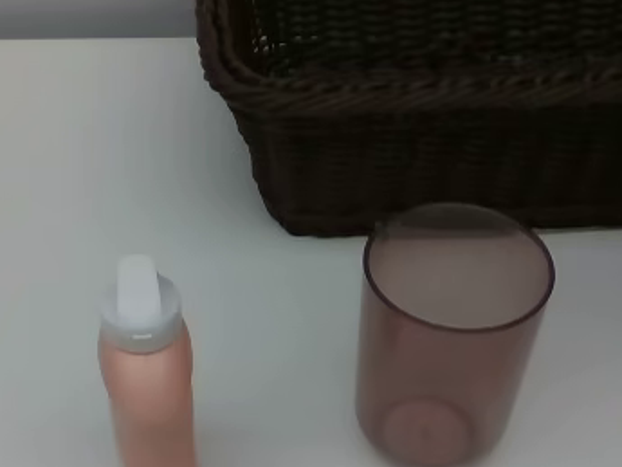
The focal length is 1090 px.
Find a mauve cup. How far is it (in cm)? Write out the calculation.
Position in the image: (458, 278)
Edges: (362, 332), (533, 342)
Span in the image = √((533 − 362)² + (342 − 332)²) = 171 px
True span ≈ 6.3 cm
Distance from the camera = focal length × true span / span in the image = 1090 × 6.3 / 171 = 40.2 cm
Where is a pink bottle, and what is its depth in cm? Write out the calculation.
Position in the image: (145, 343)
Edges: (111, 398), (192, 394)
Span in the image = √((192 − 111)² + (398 − 394)²) = 81 px
True span ≈ 2.9 cm
Distance from the camera = focal length × true span / span in the image = 1090 × 2.9 / 81 = 39.0 cm
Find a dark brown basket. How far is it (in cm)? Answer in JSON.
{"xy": [545, 80], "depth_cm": 46.7}
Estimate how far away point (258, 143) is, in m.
0.504
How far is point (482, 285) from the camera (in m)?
0.435
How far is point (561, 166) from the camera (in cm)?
51.3
